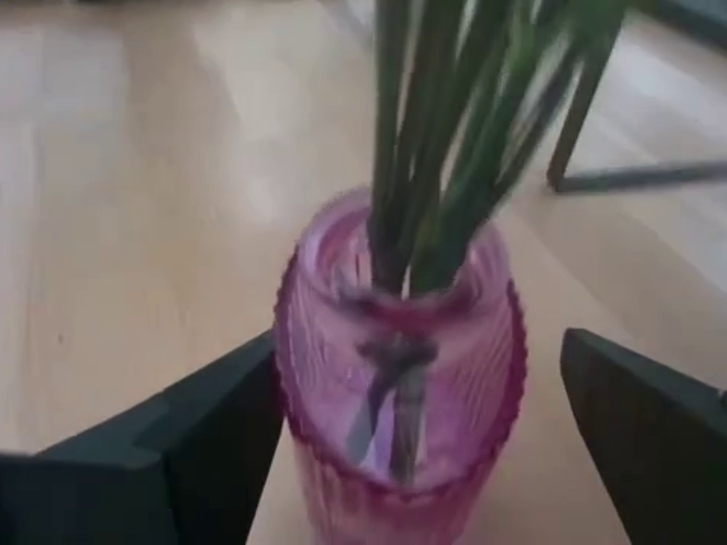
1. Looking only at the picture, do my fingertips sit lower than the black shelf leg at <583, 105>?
Yes.
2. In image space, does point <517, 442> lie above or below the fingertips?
Point <517, 442> appears below the fingertips in the picture.
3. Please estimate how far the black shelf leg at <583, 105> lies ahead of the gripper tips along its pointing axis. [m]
Around 0.116 m to go.
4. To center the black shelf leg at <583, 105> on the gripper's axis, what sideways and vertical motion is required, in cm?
Move 6.9 cm right and 4.9 cm up.
